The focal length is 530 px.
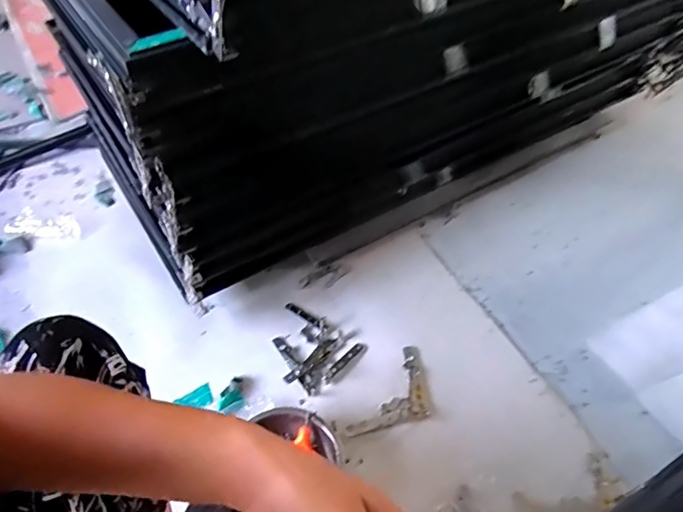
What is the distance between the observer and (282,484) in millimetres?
323

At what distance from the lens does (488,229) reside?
126.3cm

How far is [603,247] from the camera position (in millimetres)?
1230

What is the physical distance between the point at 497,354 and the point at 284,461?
2.580 ft

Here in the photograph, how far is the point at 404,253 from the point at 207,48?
2.225ft

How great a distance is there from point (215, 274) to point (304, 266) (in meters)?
0.211

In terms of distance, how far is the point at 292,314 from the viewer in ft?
3.560

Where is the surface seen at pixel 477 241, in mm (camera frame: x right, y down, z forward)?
(317, -35, 1241)

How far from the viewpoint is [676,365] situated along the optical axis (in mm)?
1032

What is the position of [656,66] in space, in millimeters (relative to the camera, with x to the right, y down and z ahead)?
(873, -526, 1486)

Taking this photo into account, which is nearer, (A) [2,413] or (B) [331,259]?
(A) [2,413]

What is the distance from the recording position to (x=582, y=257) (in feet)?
3.987

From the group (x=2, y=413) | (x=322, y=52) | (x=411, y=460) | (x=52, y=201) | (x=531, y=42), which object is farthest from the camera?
(x=52, y=201)

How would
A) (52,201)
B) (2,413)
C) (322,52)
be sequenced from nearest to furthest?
(2,413) → (322,52) → (52,201)

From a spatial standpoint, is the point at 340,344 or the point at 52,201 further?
the point at 52,201

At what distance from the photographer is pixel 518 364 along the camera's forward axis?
3.355 feet

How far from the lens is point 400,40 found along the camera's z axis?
0.871 meters

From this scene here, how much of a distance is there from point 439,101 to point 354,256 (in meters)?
0.376

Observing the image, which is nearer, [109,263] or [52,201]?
[109,263]

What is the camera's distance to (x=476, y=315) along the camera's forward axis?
109.9 cm

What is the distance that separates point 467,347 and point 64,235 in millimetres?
956

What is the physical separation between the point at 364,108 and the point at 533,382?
23.34 inches

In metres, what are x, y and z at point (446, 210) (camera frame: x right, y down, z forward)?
(0.254, -0.110, 1.287)
